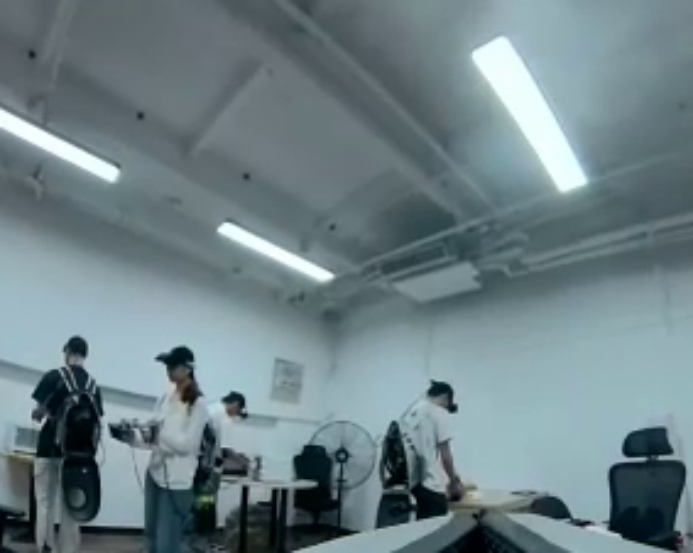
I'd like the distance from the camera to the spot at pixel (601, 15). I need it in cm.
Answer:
About 184.4 cm.
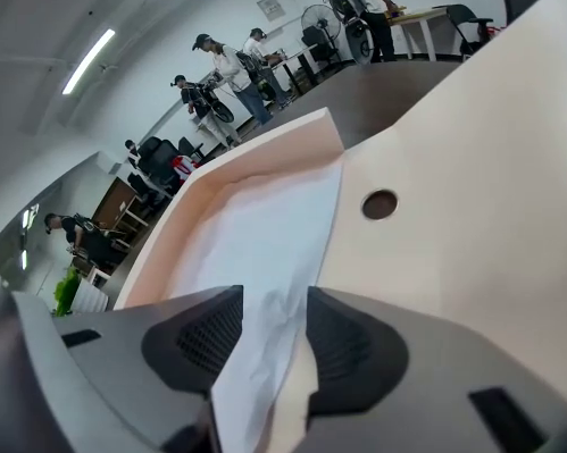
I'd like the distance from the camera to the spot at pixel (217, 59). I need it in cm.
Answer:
About 132.2 cm.
